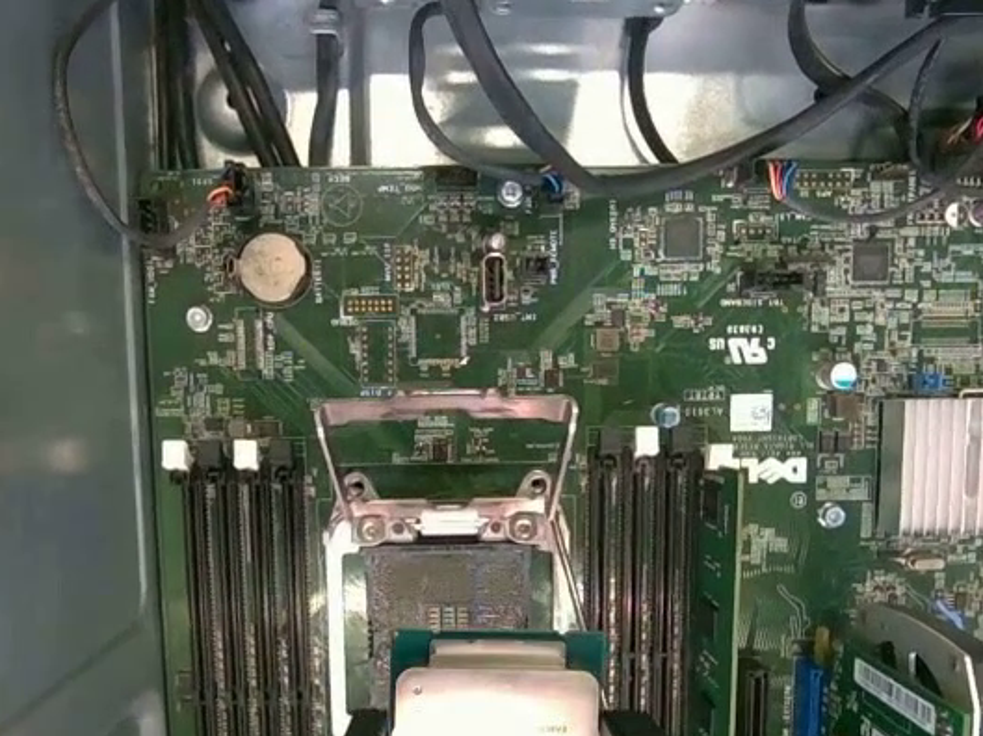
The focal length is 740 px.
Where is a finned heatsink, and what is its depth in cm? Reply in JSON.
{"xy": [961, 460], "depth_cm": 22.4}
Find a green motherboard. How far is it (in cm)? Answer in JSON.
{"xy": [684, 333], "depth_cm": 22.8}
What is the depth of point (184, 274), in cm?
22.5
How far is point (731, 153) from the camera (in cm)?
21.4
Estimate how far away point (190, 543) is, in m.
0.23
